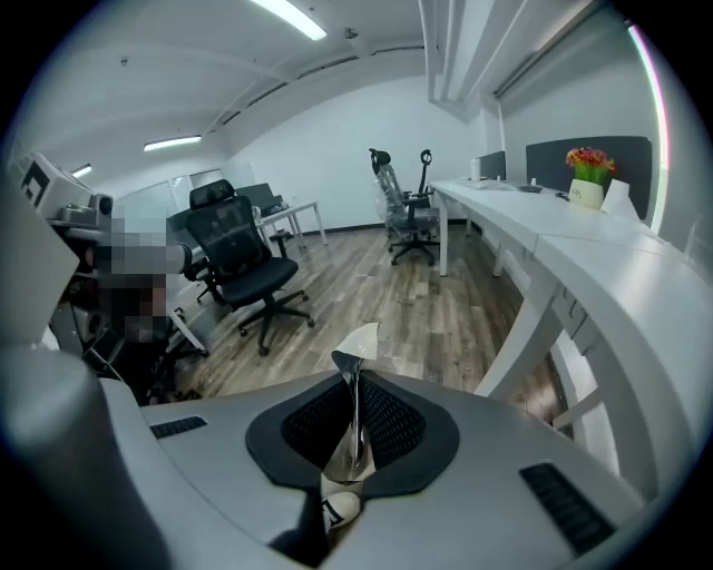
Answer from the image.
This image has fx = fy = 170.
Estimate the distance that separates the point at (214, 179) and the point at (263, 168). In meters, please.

1.419 m.

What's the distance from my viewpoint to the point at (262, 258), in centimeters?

126.5 cm.

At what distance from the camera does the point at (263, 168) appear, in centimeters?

293.0 cm.

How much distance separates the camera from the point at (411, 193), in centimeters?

231.9 cm.

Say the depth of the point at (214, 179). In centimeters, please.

292.8 cm.

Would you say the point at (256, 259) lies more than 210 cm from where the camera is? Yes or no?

No.

